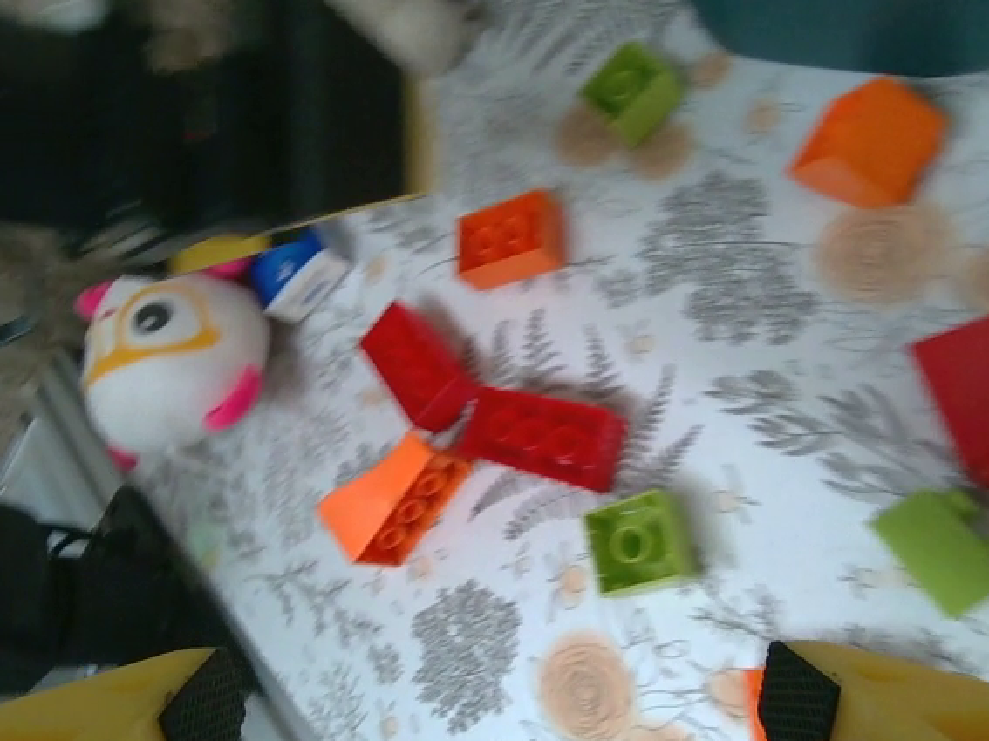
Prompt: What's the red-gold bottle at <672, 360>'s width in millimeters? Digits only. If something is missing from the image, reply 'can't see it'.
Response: can't see it

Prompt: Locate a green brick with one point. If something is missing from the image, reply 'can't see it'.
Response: <637, 541>

